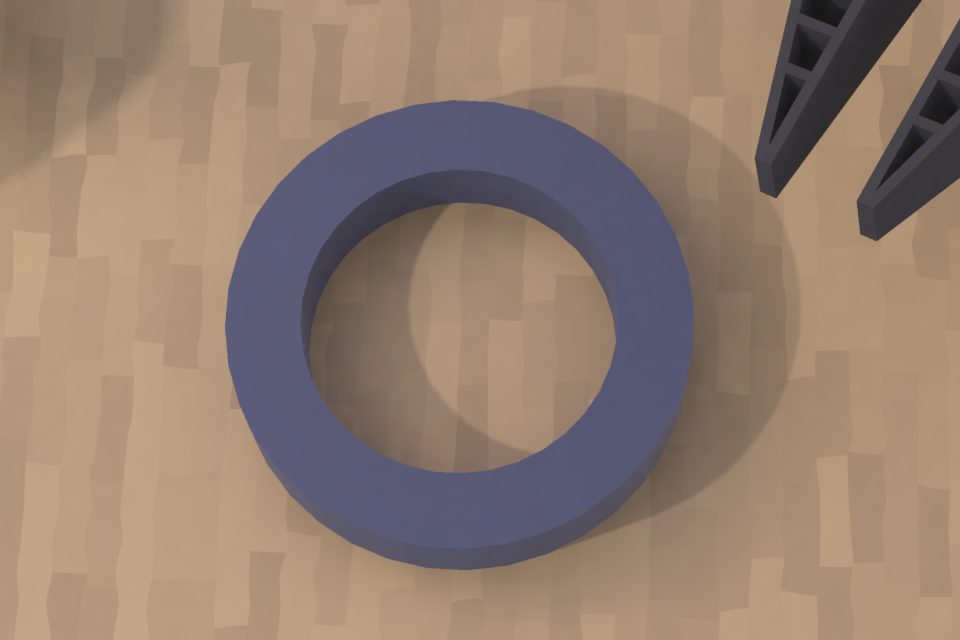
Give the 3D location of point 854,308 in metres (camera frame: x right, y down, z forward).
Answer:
(0.093, -0.003, 0.691)

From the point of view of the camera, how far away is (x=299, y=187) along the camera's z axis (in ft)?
2.230

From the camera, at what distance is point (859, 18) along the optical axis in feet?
1.889

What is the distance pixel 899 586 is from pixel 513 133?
0.472 feet

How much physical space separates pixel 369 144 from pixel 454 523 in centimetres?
9.7

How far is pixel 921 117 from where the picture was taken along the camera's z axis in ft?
1.842

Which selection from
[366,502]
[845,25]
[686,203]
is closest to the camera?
[845,25]

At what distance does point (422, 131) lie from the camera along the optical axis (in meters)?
0.683

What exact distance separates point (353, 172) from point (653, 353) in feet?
0.282

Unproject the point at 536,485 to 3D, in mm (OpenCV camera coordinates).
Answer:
(13, 39, 656)

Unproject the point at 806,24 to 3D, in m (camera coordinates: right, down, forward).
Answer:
(0.067, -0.061, 0.576)

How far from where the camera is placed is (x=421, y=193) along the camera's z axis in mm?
692

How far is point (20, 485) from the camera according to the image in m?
0.685

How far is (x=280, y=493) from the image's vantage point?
2.238ft

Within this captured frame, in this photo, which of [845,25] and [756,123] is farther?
[756,123]

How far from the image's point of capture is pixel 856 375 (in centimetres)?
68.6

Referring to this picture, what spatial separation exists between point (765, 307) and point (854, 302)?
0.072 ft

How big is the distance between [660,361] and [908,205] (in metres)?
0.112

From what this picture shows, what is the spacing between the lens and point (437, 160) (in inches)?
26.80

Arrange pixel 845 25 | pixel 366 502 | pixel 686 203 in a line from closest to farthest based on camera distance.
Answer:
pixel 845 25, pixel 366 502, pixel 686 203

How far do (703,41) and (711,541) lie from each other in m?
0.130

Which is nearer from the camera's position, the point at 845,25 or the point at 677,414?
the point at 845,25
